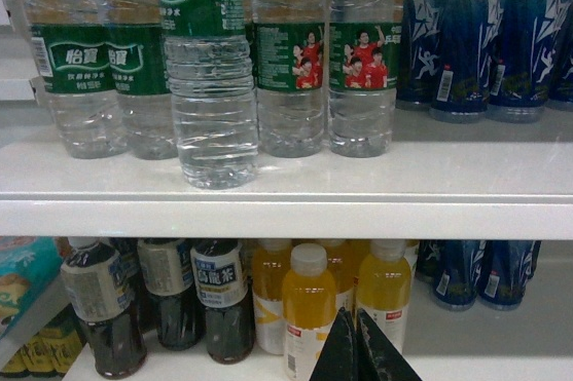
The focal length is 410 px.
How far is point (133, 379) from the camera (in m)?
0.53
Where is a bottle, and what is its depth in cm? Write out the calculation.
Position in the image: (71, 55)
Opposite edges: (38, 70), (107, 55)
Size in pixels = sqrt((107 - 38)^2 + (70 - 55)^2) = 71 px
Actual size ≈ 5.9 cm
Depth = focal length * actual size / size in pixels = 410 * 5.9 / 71 = 34.1 cm
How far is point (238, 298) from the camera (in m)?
0.51
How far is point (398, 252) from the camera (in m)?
0.47
